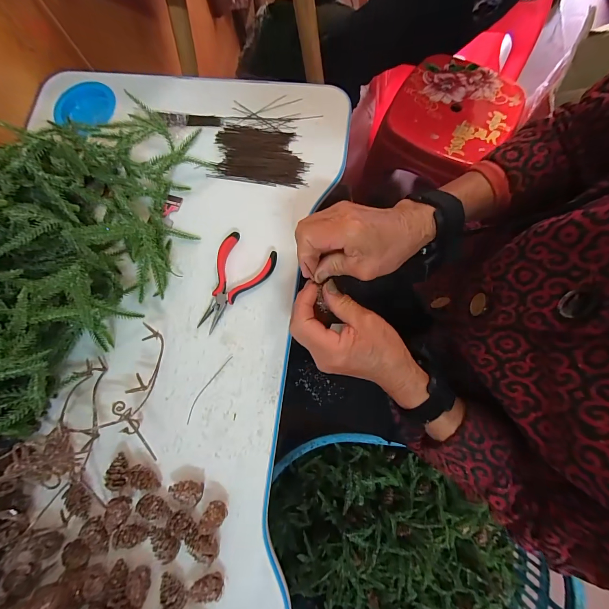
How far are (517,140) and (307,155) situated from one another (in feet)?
0.798

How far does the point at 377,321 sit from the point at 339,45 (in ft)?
2.305

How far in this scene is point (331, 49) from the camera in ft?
2.245

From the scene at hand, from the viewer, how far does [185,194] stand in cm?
42.3

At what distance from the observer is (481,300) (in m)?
0.316

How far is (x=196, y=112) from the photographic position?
45.1 cm

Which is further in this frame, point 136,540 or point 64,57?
point 64,57

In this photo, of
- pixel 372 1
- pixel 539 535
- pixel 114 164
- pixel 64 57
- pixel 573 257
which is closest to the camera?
pixel 573 257

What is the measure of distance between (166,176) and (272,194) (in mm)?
151

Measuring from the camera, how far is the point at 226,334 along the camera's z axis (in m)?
0.377

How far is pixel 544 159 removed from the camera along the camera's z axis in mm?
302

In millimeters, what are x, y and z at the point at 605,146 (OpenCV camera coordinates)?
(264, -138, 269)

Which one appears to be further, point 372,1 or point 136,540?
point 372,1

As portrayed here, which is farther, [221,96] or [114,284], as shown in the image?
[221,96]

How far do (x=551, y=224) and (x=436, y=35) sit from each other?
674 millimetres

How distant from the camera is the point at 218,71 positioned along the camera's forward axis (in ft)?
4.157

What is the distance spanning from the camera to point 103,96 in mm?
480

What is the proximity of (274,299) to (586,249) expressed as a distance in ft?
0.979

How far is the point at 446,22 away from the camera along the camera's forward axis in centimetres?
63.9

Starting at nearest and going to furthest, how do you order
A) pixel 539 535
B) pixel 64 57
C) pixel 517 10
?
1. pixel 539 535
2. pixel 64 57
3. pixel 517 10

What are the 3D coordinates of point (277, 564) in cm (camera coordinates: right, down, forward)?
(-2.8, 27.1, 31.9)

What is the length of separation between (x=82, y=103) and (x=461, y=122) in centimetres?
71.6

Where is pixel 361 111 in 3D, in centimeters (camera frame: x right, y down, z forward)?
(21.8, -74.1, 117.9)
